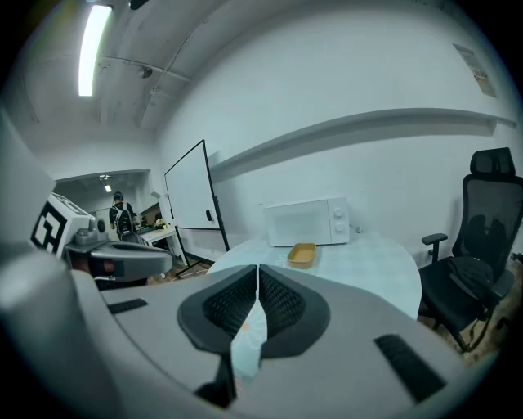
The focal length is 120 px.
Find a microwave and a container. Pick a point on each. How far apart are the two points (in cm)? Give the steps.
Microwave: pixel (319, 222), depth ≈ 60.4 cm
Container: pixel (302, 255), depth ≈ 58.5 cm
Offset in the image plane ≈ 19.1 cm
Depth offset = 60.4 − 58.5 = 1.9 cm
Total distance = √(offset in the image plane² + depth offset²) = √(19.1² + 1.9²) = 19.2 cm
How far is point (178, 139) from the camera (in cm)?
155.6
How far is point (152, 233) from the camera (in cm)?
196.3
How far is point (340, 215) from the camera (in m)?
0.542
